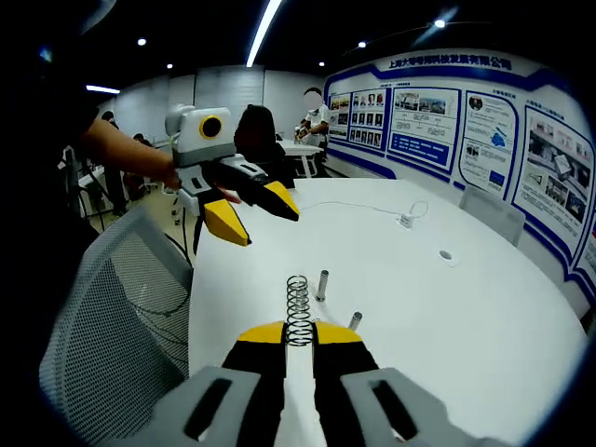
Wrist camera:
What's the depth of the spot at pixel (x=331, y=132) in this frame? Approximately 4170 mm.
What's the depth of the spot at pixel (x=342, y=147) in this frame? Approximately 3905 mm.
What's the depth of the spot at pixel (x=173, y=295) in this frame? Approximately 291 mm.
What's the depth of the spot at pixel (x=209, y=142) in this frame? Approximately 186 mm.
